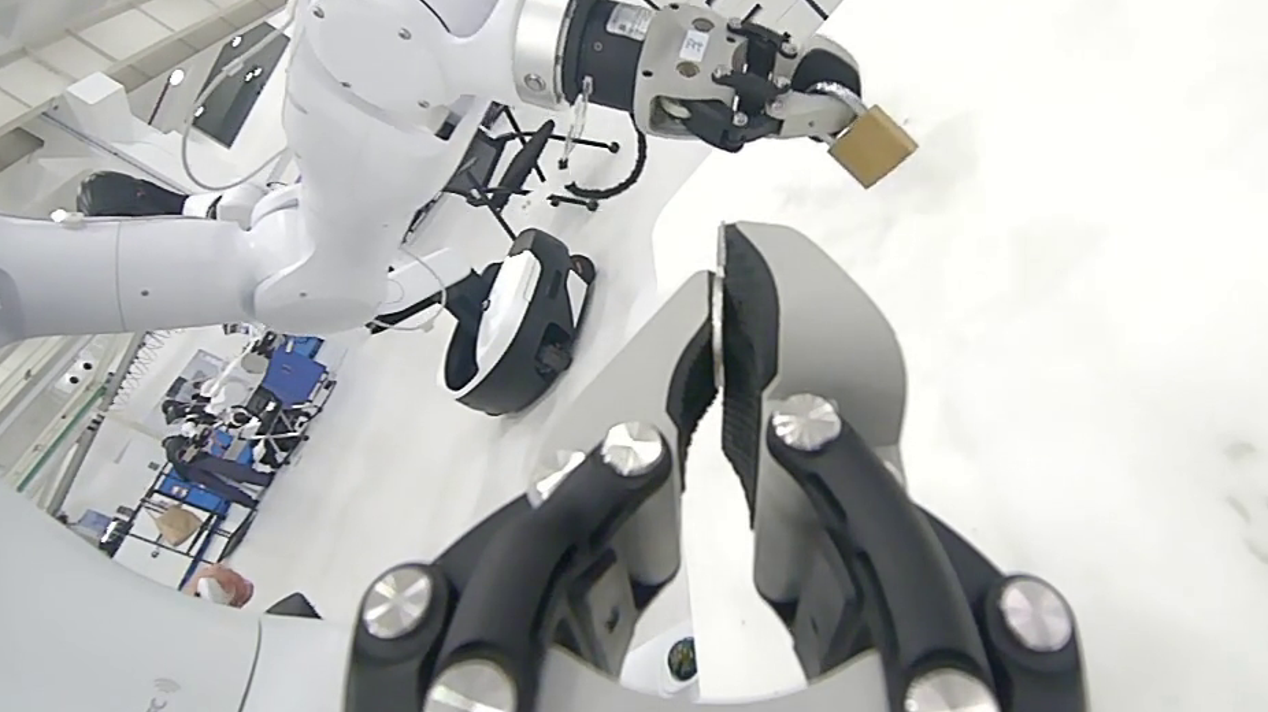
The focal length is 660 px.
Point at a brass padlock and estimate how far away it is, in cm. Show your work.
Location: (877, 143)
Edges: (847, 171), (896, 123)
Size in pixels = sqrt((896 - 847)**2 + (171 - 123)**2) = 69 px
Real size ~ 3.9 cm
Depth = focal length * real size / size in pixels = 660 * 3.9 / 69 = 37.3 cm
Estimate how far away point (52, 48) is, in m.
3.995
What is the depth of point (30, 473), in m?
3.927
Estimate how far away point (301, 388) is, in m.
4.313
